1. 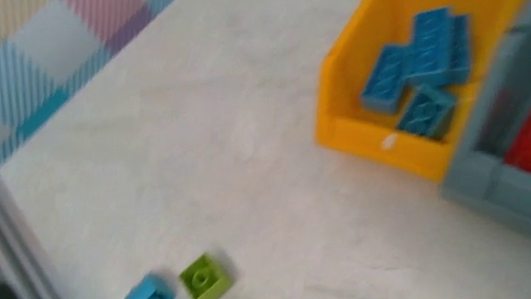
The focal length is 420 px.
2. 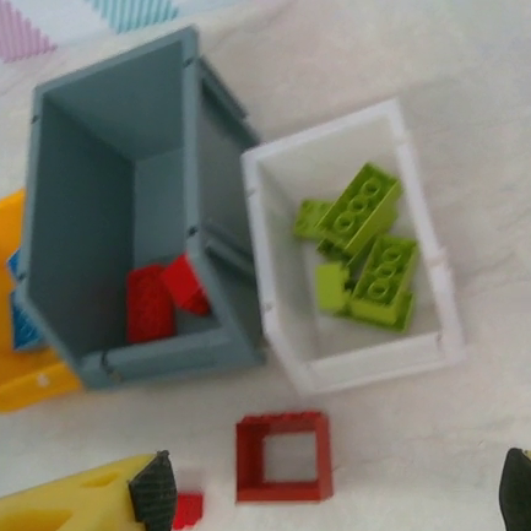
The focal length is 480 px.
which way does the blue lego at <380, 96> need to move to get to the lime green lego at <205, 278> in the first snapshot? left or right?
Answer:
left
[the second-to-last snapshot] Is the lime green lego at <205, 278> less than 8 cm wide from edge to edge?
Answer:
yes
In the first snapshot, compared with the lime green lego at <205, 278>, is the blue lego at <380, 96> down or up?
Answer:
up
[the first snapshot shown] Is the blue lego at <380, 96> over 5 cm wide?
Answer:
no
